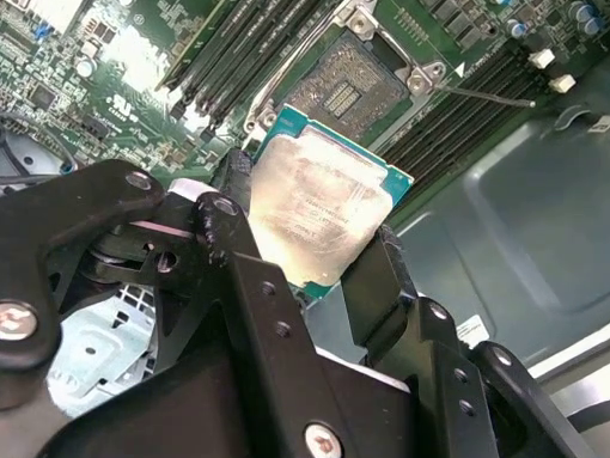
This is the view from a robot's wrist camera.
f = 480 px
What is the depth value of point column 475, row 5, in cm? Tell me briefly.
Point column 475, row 5 lies at roughly 25.1 centimetres from the camera.
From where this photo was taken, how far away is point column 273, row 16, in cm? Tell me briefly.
In camera coordinates, point column 273, row 16 has a depth of 24.7 centimetres.
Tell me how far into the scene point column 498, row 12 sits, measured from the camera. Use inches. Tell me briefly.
From the lens, point column 498, row 12 is about 10.0 inches away.
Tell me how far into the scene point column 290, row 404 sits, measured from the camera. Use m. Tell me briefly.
Point column 290, row 404 lies at roughly 0.064 metres from the camera.
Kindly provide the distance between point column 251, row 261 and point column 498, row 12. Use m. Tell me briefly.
A string stretched from point column 251, row 261 to point column 498, row 12 would measure 0.229 metres.
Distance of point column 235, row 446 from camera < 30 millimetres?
No
